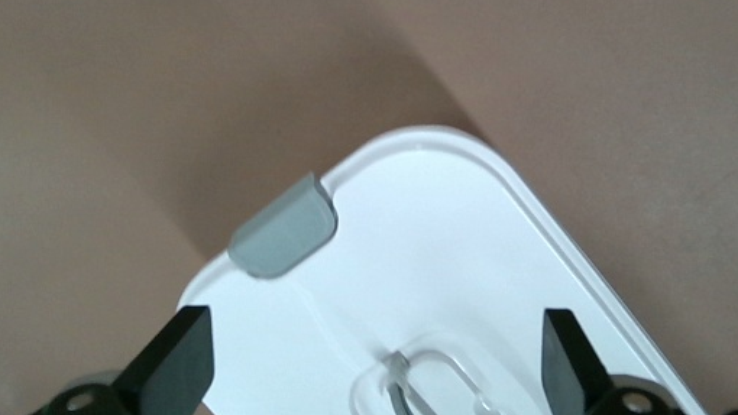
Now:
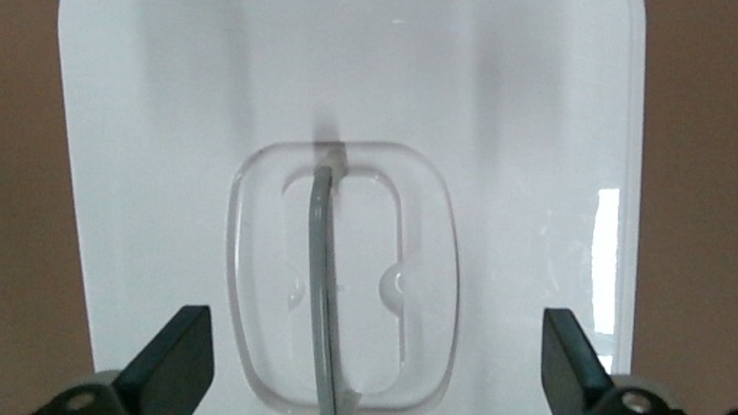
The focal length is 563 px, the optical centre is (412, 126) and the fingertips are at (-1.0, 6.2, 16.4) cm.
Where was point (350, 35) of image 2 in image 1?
[354, 294]
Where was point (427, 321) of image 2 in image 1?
out of view
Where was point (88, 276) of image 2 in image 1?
out of view
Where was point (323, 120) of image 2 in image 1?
[375, 348]
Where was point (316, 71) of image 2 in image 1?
[351, 325]
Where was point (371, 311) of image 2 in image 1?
out of view
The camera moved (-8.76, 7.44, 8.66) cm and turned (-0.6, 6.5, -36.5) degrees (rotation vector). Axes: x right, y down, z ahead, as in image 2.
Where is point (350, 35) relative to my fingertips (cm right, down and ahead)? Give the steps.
Same point in image 1: (354, 294)
Lens distortion: small
Corrected for the turn = (354, 294) rotated by (0.6, -6.5, 36.5) degrees = (203, 203)
Parallax in y = 203 − 35 = 168 px
Pixels from centre = 203 − 126 = 77 px
Depth = (focal length × move down − pixels from centre × move ahead) / parallax = (563 × 7.44 − 77 × 8.66) / 168 = (4188.72 − 666.82) / 168 = 3521.9 / 168 = 21.0 cm
Right of the camera = (x − centre x) × depth / focal length = (350 − 412) × 21.0 / 563 = -2.3 cm
Down from the camera = (y − centre y) × depth / focal length = (35 − 126) × 21.0 / 563 = -3.4 cm
Offset = (right, down, depth) − fingertips = (-2.3, -3.4, 21.0) − (-1.0, 6.2, 16.4) = (-1.3, -9.6, 4.6) cm
Is that point where the fingertips would close? no
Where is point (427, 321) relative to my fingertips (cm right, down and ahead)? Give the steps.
Same point in image 1: out of view, so can't triangulate
Estimated depth ≈ 23.2 cm
Right of the camera = (x − centre x) × depth / focal length = (427 − 412) × 23.2 / 563 = 0.6 cm
Down from the camera = (y − centre y) × depth / focal length = (321 − 126) × 23.2 / 563 = 8.0 cm
Offset = (right, down, depth) − fingertips = (0.6, 8.0, 23.2) − (-1.0, 6.2, 16.4) = (1.6, 1.8, 6.8) cm
Is that point where the fingertips would close? no
